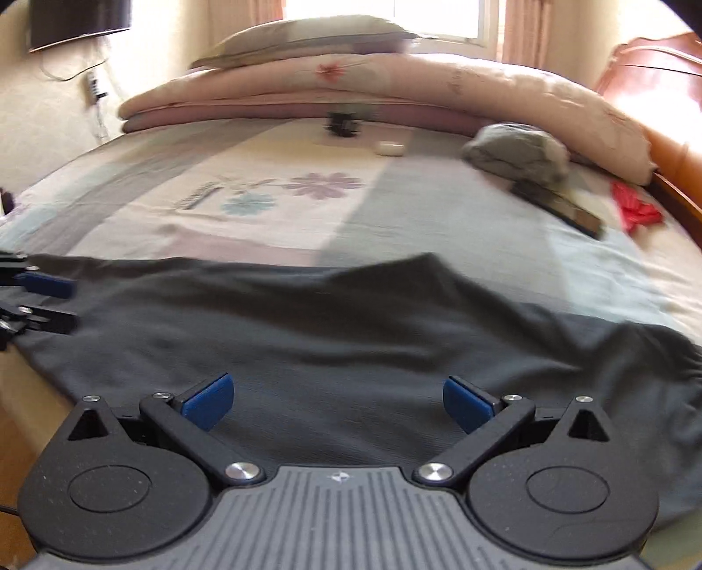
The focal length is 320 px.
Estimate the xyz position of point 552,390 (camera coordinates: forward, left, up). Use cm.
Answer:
(17.8, -14.0, -5.9)

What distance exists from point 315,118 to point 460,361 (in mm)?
820

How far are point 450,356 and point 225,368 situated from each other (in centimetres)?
14.4

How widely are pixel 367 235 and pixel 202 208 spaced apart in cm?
22.8

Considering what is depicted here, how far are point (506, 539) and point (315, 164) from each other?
545mm

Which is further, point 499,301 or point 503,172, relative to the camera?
point 503,172

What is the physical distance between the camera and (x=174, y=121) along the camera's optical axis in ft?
3.12

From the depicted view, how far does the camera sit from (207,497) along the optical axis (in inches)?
1.88

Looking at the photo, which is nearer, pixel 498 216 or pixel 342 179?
pixel 498 216

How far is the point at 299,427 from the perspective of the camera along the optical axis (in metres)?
0.17

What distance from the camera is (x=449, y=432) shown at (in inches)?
6.50

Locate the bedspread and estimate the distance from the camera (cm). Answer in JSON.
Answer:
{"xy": [272, 210], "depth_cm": 38.1}

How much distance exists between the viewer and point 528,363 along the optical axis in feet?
0.64

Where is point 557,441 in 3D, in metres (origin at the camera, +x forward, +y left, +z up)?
(0.059, -0.050, -0.032)

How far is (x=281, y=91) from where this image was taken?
78.4cm

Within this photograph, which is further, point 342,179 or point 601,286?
point 342,179

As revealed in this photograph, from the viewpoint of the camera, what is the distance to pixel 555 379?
183 mm

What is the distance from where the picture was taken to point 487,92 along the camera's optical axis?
0.60 metres
